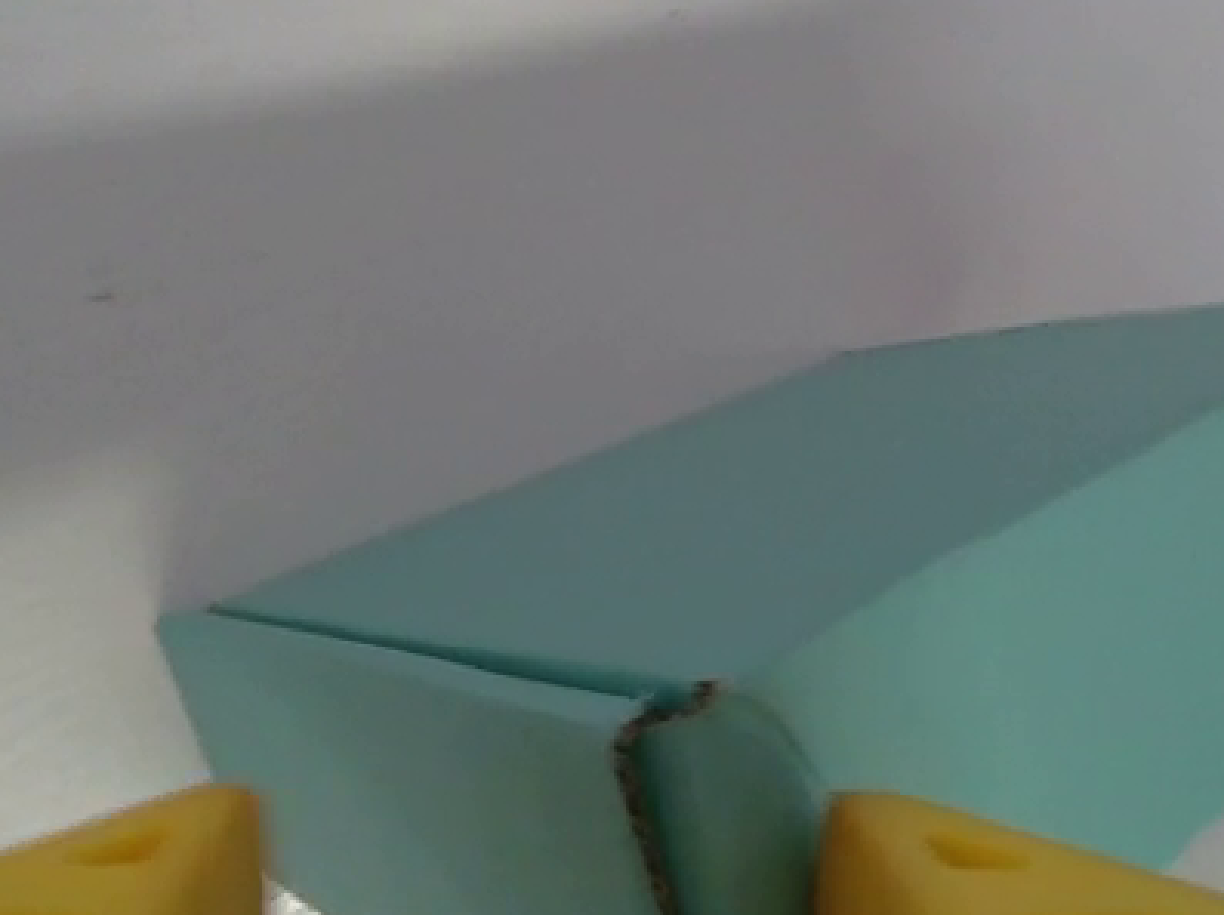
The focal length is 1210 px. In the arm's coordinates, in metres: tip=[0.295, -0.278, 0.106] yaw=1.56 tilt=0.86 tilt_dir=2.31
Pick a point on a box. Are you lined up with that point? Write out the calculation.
Box: pixel (957, 556)
Spot straight below the gripper: (570, 848)
Gap right in the image ≈ 0.034 m
Gap up in the image ≈ 0.022 m
Image right, in the arm's axes = (cos(yaw), sin(yaw)) = (cos(1.56), sin(1.56)) = (0.011, 1.000)
Image up, in the arm's axes = (-sin(yaw), cos(yaw)) = (-1.000, 0.011)
Move = gap right × image right + gap up × image up = 0.034 × (0.011, 1.000) + 0.022 × (-1.000, 0.011) = (-0.022, 0.034) m
New position = tip + move = (0.295, -0.278) + (-0.022, 0.034) = (0.273, -0.244) m
Length of the move = √((-0.022)² + 0.034²) = 0.040 m
Lined up (within 0.02 m)? 0.040 ≥ 0.02, so no
